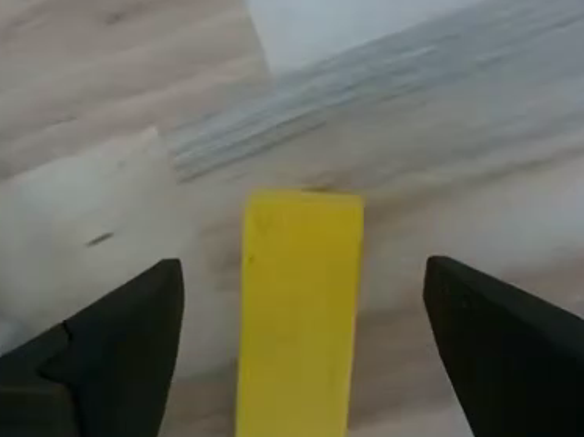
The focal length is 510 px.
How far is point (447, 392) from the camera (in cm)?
12.4
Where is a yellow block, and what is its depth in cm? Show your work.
Pixel: (302, 225)
Edge pixels: (243, 329), (354, 333)
Apparent size = √((354 − 243)² + (333 − 329)²) = 111 px
Physical size ≈ 2.4 cm
Depth = focal length × physical size / apparent size = 510 × 2.4 / 111 = 11.0 cm
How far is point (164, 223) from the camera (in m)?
0.126
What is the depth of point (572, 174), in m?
0.112
